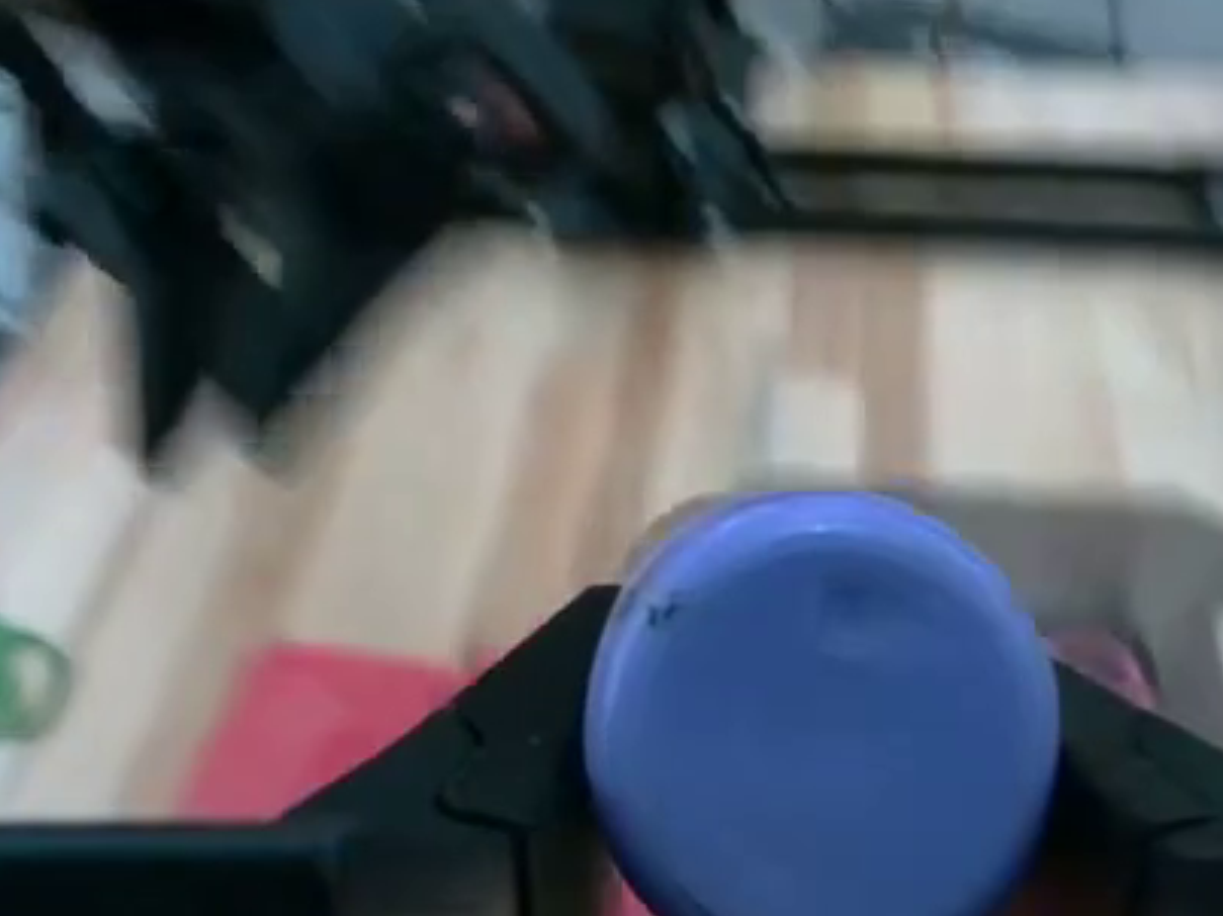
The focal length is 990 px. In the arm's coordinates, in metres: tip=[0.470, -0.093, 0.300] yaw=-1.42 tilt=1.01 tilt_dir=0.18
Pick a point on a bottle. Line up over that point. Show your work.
Bottle: pixel (820, 726)
Where the gripper would land: below the picture
Error right in the picture ~ 0.001 m
Error up in the picture ~ -0.024 m (measured parallel to the ground, though from here the point appears above the landing spot)
Picture right, in the arm's axes = (cos(yaw), sin(yaw)) = (cos(-1.42), sin(-1.42)) = (0.150, -0.989)
Picture up, in the arm's axes = (-sin(yaw), cos(yaw)) = (0.989, 0.150)
Move = error right * picture right + error up * picture up = 0.001 * (0.150, -0.989) + (-0.024) * (0.989, 0.150) = (-0.024, -0.005) m
New position = tip + move = (0.470, -0.093) + (-0.024, -0.005) = (0.446, -0.098) m
Distance to move = sqrt((-0.024)**2 + (-0.005)**2) = 0.025 m
Lined up before moving (within 0.02 m)? 0.025 >= 0.02, so no
